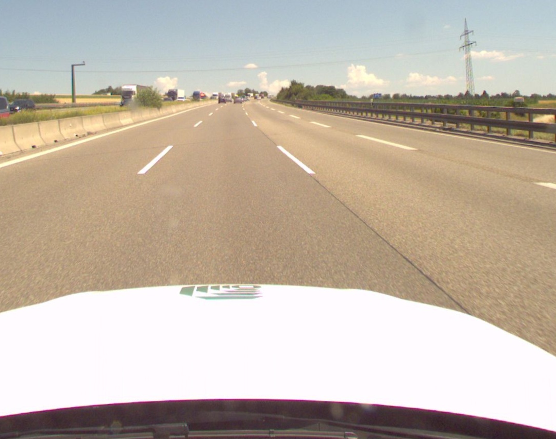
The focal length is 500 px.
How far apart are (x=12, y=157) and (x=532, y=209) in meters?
11.9

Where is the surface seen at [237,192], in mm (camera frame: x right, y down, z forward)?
(-687, -439, 8231)

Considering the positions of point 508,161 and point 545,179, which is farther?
point 508,161

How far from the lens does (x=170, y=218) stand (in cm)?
646

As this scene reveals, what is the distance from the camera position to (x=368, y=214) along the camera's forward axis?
6.87 m

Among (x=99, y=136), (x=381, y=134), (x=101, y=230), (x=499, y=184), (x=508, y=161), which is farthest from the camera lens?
(x=381, y=134)

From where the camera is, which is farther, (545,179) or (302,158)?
(302,158)

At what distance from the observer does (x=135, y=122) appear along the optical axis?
30.8 metres

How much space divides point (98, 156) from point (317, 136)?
9.68m

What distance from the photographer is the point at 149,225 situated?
6.15 metres

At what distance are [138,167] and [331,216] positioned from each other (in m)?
5.95

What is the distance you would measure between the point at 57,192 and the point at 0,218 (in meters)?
1.69

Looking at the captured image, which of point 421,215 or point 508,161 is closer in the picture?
point 421,215

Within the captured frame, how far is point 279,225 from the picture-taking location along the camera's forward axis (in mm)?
6239

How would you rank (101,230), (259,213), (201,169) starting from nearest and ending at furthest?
1. (101,230)
2. (259,213)
3. (201,169)

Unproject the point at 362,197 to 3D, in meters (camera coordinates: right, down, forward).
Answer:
(1.25, -0.37, 8.00)

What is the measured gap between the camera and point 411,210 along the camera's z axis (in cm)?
727

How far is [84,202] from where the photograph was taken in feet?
23.8

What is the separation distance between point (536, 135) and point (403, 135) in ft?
15.0

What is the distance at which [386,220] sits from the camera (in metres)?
6.61

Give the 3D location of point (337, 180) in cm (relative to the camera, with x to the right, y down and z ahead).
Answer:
(106, -75, 965)

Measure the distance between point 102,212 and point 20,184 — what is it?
3.08 m

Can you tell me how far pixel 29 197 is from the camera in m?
7.56
